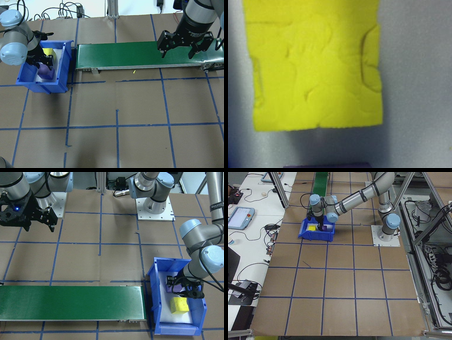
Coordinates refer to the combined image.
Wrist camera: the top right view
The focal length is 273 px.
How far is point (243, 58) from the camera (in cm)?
17.7
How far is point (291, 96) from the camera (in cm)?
12.3
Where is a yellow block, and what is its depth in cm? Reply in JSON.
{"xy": [315, 56], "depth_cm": 11.9}
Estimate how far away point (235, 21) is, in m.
0.172
